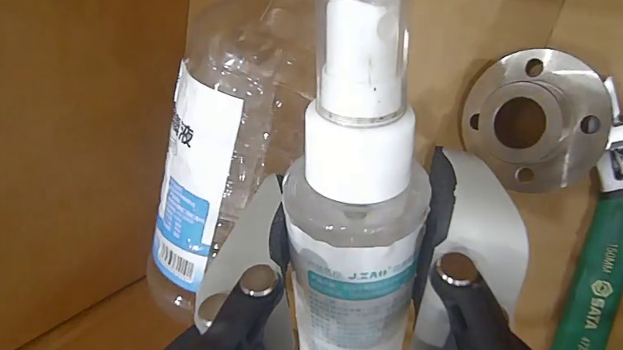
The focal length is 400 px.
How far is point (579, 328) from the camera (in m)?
0.170
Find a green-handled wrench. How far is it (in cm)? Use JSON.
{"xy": [612, 242], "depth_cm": 15.9}
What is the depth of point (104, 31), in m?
0.173
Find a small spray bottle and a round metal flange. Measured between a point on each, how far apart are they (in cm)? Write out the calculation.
Small spray bottle: at (353, 227), depth ~ 9.5 cm
Round metal flange: at (533, 120), depth ~ 16.3 cm
Difference across the image ~ 8.2 cm
Depth difference = 16.3 - 9.5 = 6.8 cm
Distance = sqrt(difference across the image**2 + depth difference**2) = sqrt(8.2**2 + 6.8**2) = 10.7 cm
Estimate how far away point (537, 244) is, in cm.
17.8
